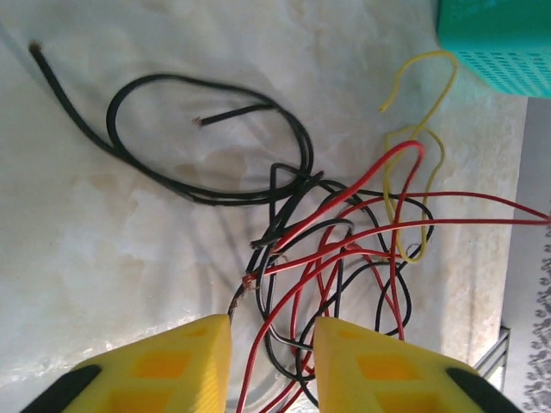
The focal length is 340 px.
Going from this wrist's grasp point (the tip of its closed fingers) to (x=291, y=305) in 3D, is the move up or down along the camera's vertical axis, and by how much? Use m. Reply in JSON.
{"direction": "down", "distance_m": 0.027}

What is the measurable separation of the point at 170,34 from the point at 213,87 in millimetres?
28

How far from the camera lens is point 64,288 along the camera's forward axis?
12.8 cm

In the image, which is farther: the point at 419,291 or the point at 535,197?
the point at 535,197

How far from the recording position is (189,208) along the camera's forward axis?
0.16 meters

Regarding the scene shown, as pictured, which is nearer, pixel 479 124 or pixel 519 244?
pixel 479 124

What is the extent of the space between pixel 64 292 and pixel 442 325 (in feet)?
1.34

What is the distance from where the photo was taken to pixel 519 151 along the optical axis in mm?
544

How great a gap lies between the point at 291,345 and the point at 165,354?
5.90 inches

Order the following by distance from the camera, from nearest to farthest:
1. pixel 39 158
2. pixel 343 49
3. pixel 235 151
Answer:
pixel 39 158 < pixel 235 151 < pixel 343 49

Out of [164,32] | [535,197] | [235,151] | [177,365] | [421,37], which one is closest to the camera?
[177,365]

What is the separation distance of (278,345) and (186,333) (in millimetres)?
147

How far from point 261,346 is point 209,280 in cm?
6.0

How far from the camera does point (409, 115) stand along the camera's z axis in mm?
289

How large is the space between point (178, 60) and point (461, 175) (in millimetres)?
350

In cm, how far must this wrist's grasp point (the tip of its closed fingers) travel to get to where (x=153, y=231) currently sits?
8.0

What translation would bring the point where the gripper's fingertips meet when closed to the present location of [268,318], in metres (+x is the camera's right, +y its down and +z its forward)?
(-0.002, 0.023, 0.084)

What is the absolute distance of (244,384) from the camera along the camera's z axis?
0.18m

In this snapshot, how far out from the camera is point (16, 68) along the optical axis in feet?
0.36

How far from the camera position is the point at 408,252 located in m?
0.32

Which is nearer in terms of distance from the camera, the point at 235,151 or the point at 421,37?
the point at 235,151

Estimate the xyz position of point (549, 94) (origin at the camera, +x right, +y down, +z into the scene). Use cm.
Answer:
(29.0, -11.9, 34.7)

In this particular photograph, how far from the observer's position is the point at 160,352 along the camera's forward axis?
2.81 inches

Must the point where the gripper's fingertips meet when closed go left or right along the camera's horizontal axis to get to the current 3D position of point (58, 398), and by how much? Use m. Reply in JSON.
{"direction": "left", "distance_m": 0.035}

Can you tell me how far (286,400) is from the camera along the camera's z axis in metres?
0.22

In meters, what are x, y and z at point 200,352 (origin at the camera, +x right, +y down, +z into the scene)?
(-0.014, 0.030, 0.070)

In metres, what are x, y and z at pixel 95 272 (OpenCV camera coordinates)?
(-0.070, 0.025, 0.135)
